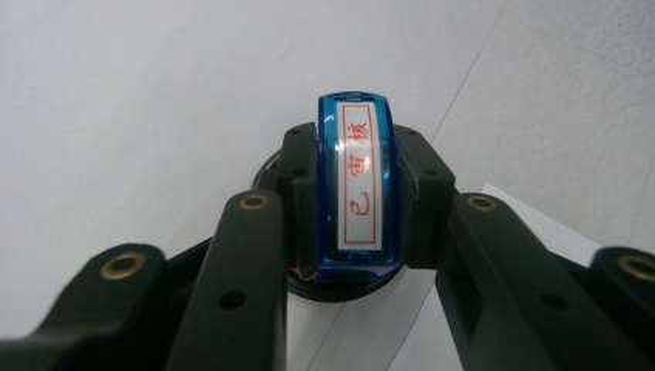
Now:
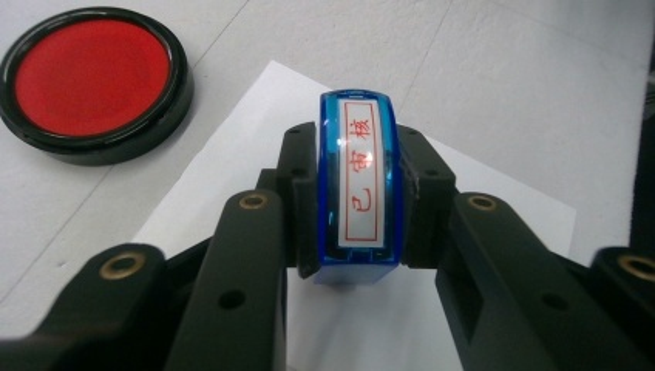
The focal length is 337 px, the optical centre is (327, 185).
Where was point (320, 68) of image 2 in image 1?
[535, 192]
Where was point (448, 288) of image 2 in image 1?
on the gripper
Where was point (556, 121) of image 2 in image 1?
out of view
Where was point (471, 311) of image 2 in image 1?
on the gripper
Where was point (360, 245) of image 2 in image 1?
moved
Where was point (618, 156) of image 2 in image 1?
out of view
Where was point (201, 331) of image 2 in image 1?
on the gripper
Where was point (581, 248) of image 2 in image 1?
out of view
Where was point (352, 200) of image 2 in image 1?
moved
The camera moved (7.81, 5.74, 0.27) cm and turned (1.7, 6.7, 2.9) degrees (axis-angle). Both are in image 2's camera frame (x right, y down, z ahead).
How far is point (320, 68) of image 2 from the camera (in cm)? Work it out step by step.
Match in image 1: (535, 192)
Lens distortion: small
Corrected for the turn = (535, 192) rotated by (-1.7, -6.7, -2.9) degrees = (484, 192)
Parallax in x = 484 - 320 = 164 px
Pixels from centre = 484 - 327 = 157 px
Depth = (focal length * move right - pixels from centre * move ahead) / parallax = (337 * 7.81 - 157 * 0.27) / 164 = (2631.97 - 42.39) / 164 = 2589.58 / 164 = 15.8 cm
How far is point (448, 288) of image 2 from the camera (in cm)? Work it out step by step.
Match in image 1: it moves with the camera, so can't triangulate
Estimated depth: about 8.1 cm
